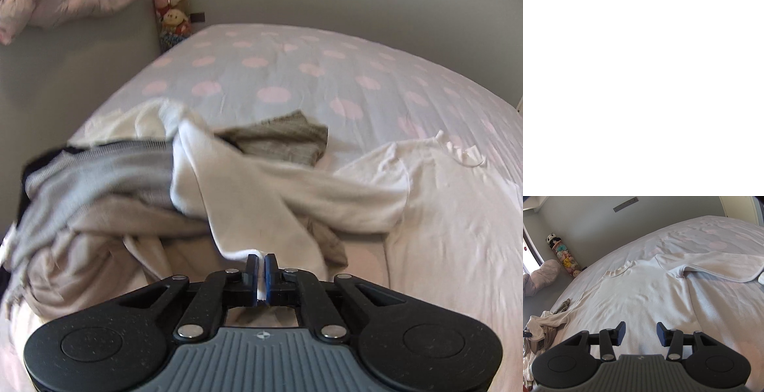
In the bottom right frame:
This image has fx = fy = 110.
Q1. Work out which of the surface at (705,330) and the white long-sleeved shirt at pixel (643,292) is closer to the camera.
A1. The surface at (705,330)

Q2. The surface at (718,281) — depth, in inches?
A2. ~7.5in

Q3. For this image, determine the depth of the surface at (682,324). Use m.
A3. ~0.168m

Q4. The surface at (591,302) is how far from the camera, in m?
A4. ~0.393m

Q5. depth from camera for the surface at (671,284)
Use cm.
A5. ~25.2cm

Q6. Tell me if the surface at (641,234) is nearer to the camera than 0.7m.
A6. No

